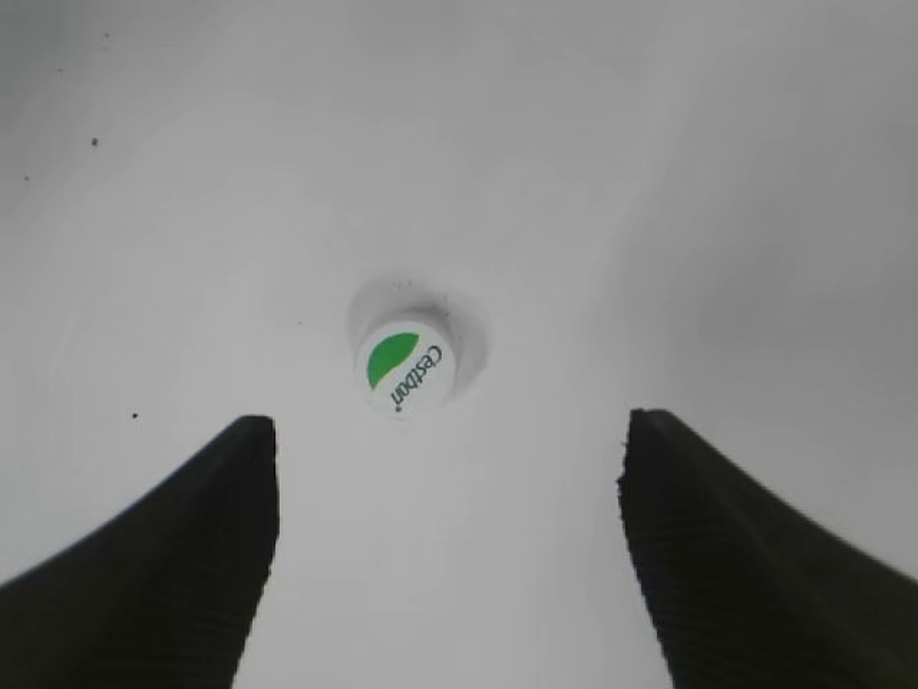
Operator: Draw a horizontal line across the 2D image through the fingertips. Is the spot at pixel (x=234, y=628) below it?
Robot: Yes.
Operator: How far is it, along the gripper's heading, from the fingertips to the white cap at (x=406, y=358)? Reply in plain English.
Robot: Looking down the gripper's axis, the fingertips are behind the white cap at (x=406, y=358) by 0.083 m.
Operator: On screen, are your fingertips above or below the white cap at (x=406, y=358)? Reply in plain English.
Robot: In the shot, the fingertips are below the white cap at (x=406, y=358).
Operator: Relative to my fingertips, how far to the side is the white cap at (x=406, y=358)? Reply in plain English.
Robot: Seen from the wrist camera, the white cap at (x=406, y=358) is offset from the fingertips by 0.013 m left.
